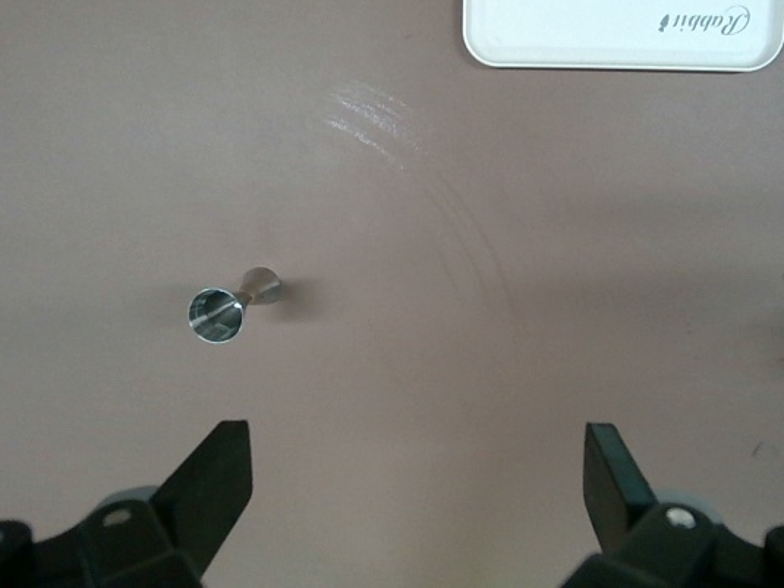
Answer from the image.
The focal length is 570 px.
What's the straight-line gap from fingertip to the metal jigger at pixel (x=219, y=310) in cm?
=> 36.7 cm.
